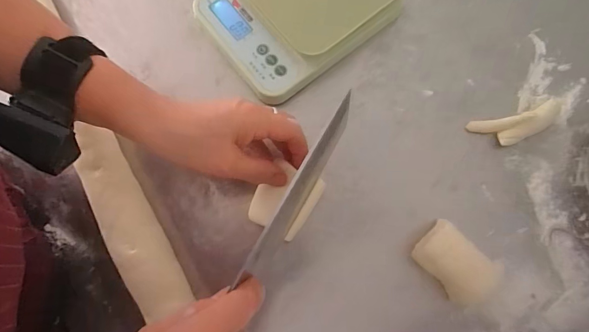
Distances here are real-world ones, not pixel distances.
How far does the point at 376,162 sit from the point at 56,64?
289 mm

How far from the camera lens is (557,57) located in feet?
1.325

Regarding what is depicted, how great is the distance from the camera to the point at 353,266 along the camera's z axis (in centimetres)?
36.5

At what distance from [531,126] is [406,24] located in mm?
169

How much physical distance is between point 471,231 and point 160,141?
0.998 ft

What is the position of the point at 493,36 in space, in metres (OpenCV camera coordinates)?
(0.221, -0.144, 0.414)

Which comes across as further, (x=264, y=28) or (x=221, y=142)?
(x=264, y=28)

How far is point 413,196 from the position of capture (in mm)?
380

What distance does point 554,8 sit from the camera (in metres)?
0.416

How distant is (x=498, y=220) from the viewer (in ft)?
1.218

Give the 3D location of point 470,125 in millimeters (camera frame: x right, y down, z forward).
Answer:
(184, -42, 388)

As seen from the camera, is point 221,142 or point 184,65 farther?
point 184,65

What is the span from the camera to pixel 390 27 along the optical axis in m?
0.412

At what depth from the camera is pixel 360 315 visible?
35.5cm

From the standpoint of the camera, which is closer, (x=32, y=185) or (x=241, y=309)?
(x=241, y=309)

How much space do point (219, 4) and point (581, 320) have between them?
47.5 cm

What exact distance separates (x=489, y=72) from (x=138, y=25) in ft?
1.294

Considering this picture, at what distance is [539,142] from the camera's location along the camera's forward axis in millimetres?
383

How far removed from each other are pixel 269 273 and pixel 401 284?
0.129m

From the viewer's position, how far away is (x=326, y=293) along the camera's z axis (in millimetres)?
361

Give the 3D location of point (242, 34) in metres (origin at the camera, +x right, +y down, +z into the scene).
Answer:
(-0.055, -0.138, 0.391)

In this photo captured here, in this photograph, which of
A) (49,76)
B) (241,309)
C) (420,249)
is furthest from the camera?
(420,249)

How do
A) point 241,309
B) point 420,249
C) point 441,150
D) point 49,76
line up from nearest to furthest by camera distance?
point 241,309 → point 49,76 → point 420,249 → point 441,150
